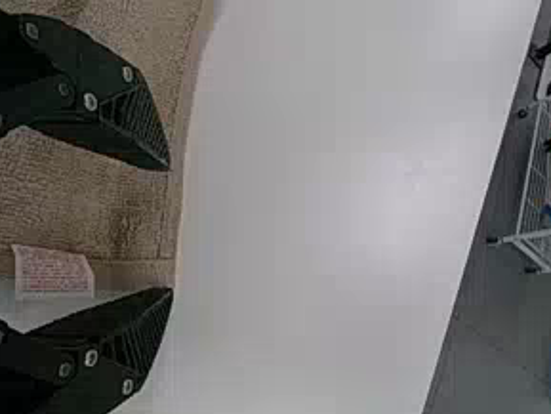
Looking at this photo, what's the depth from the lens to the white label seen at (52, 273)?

The white label seen at (52, 273) sits about 17.2 centimetres away.

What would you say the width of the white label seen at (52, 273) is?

1.9 centimetres

